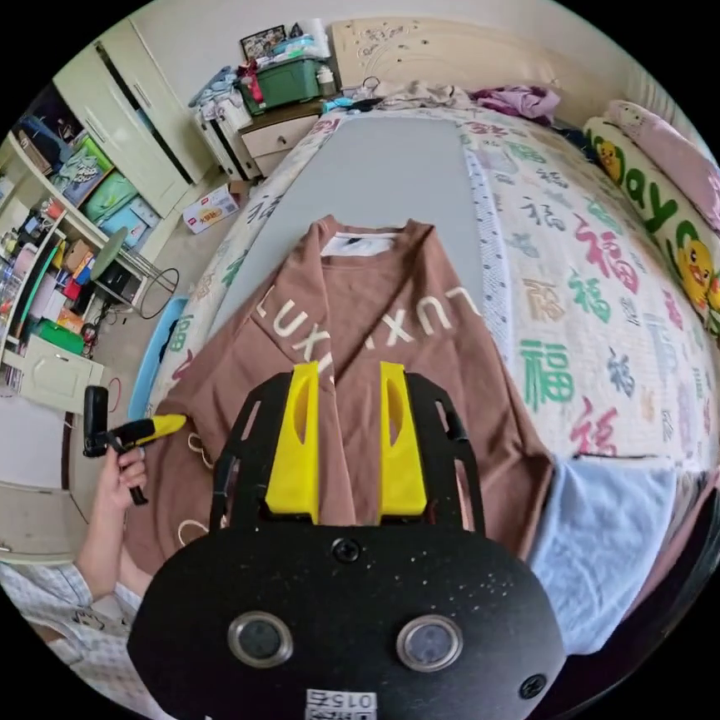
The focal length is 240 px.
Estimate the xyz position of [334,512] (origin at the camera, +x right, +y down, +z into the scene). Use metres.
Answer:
(-0.028, 0.171, 0.232)

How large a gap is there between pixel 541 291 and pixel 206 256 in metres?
1.535

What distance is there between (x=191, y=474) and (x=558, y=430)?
51.4 centimetres

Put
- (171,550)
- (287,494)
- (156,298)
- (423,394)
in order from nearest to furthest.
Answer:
(287,494) → (423,394) → (171,550) → (156,298)

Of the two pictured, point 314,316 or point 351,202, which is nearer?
point 314,316

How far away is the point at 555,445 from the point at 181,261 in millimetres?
1854

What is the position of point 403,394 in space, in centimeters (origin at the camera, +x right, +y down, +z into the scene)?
(1.8, 1.4, 9.6)

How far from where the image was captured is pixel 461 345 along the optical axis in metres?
0.272

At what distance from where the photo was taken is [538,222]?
1.204ft

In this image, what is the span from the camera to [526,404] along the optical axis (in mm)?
260

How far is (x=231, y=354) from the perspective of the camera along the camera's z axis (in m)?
0.322

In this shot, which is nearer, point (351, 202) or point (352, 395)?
point (352, 395)

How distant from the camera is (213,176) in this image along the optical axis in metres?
1.465

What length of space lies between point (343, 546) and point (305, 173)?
2.408 feet

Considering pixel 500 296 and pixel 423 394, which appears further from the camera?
pixel 500 296

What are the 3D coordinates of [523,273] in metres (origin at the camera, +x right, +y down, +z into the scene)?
(0.274, -0.146, 0.327)

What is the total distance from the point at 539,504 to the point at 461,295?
0.272m

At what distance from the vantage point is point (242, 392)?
0.296 m

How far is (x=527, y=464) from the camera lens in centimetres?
21.7

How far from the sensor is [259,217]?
478mm

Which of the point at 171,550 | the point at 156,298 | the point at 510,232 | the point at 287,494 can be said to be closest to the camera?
the point at 287,494

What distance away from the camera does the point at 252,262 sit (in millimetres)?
400

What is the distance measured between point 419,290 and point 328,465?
9.65 inches
